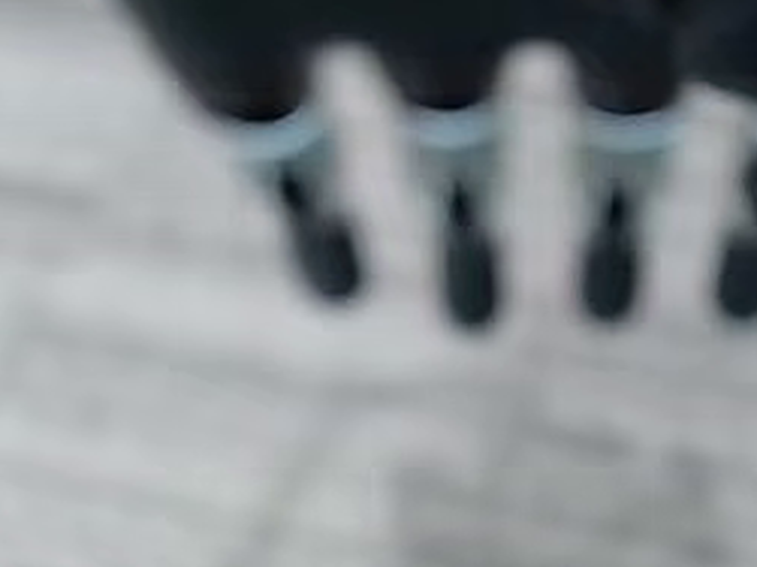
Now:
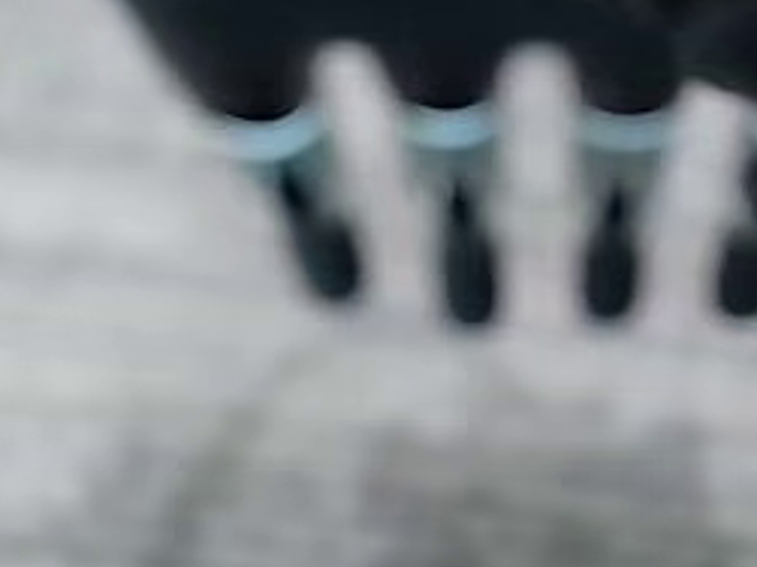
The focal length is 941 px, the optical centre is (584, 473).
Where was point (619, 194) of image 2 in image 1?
on the gripper
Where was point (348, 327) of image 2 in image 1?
[608, 469]
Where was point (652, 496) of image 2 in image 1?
out of view
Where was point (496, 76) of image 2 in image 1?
on the gripper
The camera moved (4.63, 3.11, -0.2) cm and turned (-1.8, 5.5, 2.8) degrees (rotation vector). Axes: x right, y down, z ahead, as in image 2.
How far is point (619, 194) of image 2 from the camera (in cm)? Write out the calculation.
Same point in image 1: it moves with the camera, so can't triangulate
Estimated depth ≈ 14.7 cm
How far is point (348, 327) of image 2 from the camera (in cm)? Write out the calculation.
Same point in image 1: (608, 469)
Lens distortion: small
With the camera's turn undone = (608, 469) rotated by (1.8, -5.5, -2.8) degrees = (517, 440)
Parallax in x = 517 − 348 = 169 px
Pixels from centre = 517 − 584 = -67 px
Depth = (focal length × move right − pixels from centre × move ahead) / parallax = (941 × 4.63 − (-67) × (-0.2)) / 169 = (4356.83 − 13.4) / 169 = 4343.43 / 169 = 25.7 cm
